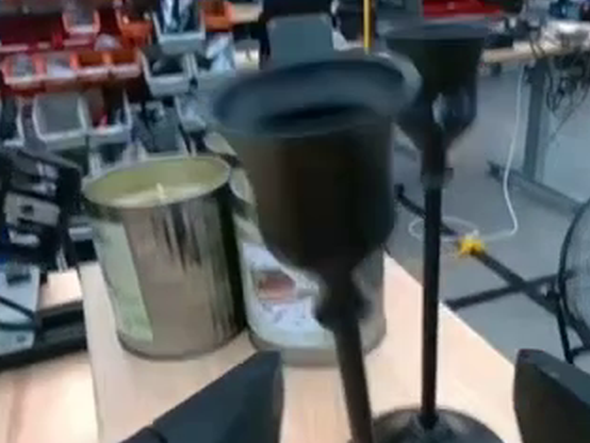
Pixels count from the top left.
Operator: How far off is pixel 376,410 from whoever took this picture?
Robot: 27.4 centimetres
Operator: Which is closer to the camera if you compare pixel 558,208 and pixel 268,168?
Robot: pixel 268,168
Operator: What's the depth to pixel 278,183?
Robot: 8.9 centimetres
